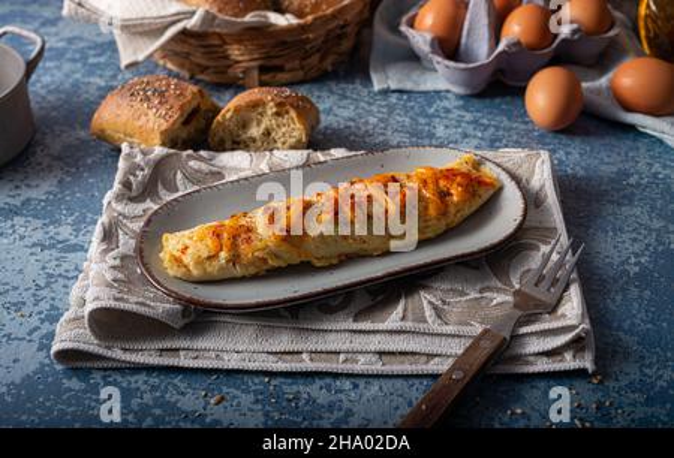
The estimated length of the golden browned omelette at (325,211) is twenty-four centimetres.
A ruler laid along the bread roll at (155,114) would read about ten centimetres.
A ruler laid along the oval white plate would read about twenty-eight centimetres.
